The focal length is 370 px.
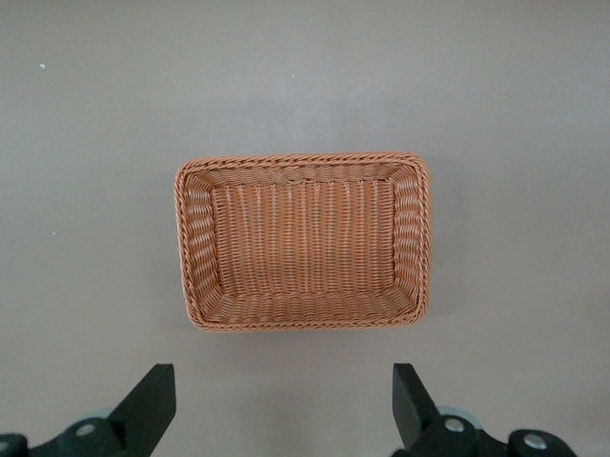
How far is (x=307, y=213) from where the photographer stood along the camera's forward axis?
0.558m

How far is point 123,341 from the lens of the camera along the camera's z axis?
0.594m

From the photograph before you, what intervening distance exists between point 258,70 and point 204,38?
89mm

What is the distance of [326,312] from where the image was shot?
535mm

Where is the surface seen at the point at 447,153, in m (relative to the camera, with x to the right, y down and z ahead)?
(0.209, -0.118, 0.551)

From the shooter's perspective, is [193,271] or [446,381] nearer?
[193,271]

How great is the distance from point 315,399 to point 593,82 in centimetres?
64.3

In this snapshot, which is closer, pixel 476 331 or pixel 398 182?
pixel 398 182

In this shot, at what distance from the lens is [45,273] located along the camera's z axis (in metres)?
0.578

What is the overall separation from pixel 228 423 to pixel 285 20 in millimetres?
636

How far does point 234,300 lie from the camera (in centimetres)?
56.9

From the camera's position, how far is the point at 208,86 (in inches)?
21.05

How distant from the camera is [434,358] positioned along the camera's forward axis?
1.970 feet

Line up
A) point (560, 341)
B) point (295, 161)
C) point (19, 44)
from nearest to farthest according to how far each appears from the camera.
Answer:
point (295, 161) → point (19, 44) → point (560, 341)

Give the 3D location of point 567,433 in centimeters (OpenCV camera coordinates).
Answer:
(43.9, 34.1, 62.1)

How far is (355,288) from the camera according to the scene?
57.8cm

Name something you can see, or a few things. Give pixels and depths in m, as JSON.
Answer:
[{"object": "brown basket", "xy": [301, 161], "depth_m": 0.490}]

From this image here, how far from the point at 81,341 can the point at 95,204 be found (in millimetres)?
227
